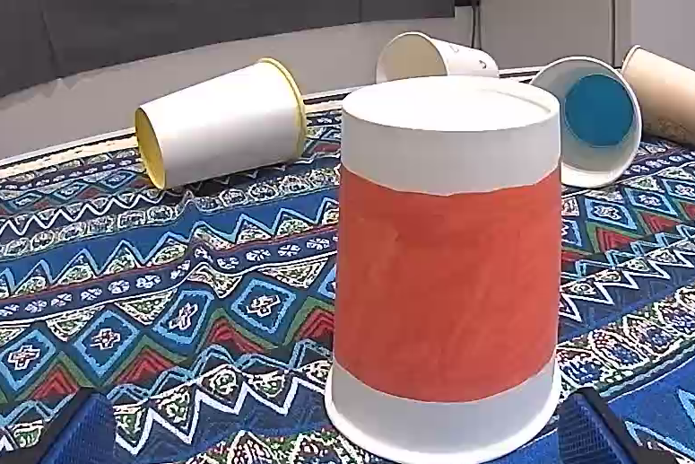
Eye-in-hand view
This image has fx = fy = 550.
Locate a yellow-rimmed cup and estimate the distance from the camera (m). (221, 136), 0.314 meters
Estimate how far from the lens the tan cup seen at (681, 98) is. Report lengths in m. 0.333 meters
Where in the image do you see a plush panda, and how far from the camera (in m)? Not in the image
